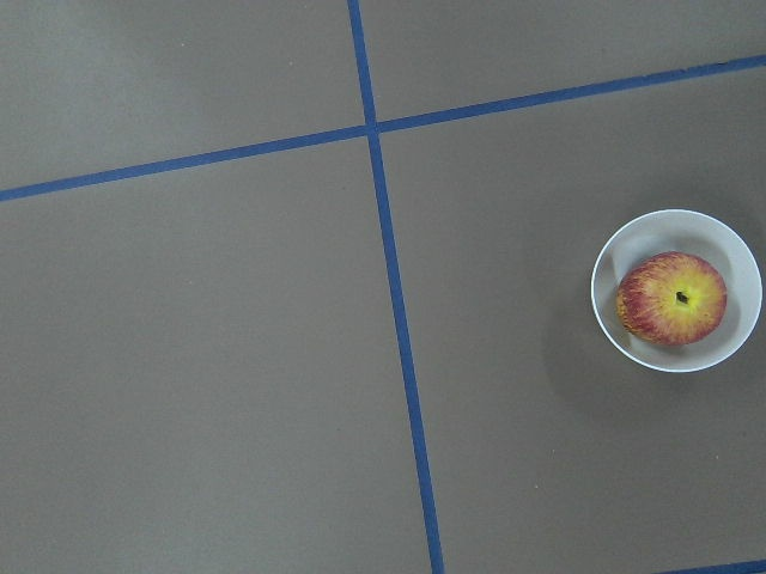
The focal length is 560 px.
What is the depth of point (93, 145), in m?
0.52
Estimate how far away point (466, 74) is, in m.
0.49
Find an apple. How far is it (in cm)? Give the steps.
Location: (672, 298)
Opposite edges: (671, 251), (671, 344)
Size in the image = 344 − 251 = 93 px
Physical size ≈ 6.8 cm
Depth = focal length × physical size ÷ size in the image = 560 × 6.8 ÷ 93 = 40.9 cm
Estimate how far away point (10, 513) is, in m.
0.49
